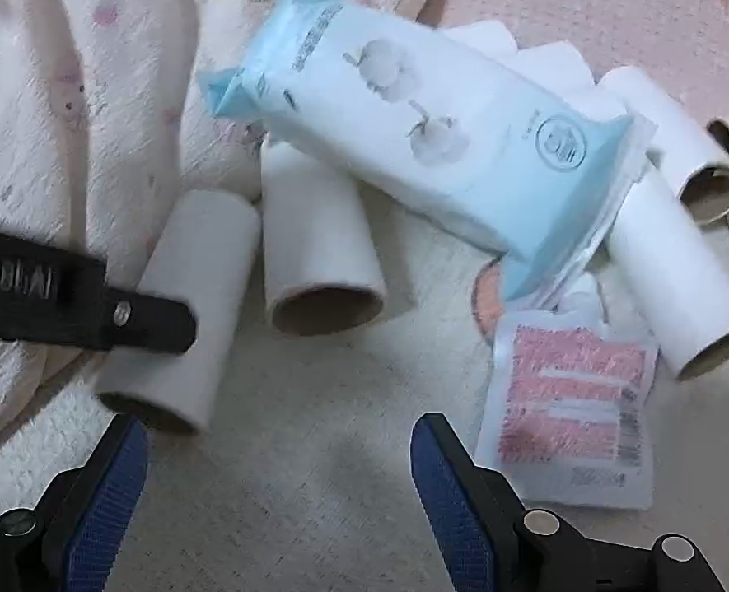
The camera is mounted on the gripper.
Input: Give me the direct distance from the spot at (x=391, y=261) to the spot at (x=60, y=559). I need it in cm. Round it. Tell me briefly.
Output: 21 centimeters or so.
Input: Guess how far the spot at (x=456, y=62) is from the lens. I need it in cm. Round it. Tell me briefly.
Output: Close to 20 centimeters.
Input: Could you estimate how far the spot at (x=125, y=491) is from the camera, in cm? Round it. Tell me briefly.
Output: Close to 9 centimeters.
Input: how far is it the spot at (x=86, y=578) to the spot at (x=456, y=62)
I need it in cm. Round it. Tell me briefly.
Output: About 22 centimeters apart.
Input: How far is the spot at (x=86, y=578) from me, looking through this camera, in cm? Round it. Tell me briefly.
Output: 7 centimeters or so.
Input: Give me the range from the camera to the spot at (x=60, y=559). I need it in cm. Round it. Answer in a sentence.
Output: The camera is 6 centimeters from the spot at (x=60, y=559).
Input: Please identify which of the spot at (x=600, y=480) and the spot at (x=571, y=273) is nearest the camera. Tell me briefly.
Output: The spot at (x=600, y=480).
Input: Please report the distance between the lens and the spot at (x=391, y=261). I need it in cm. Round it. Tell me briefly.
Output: About 26 centimeters from the camera.
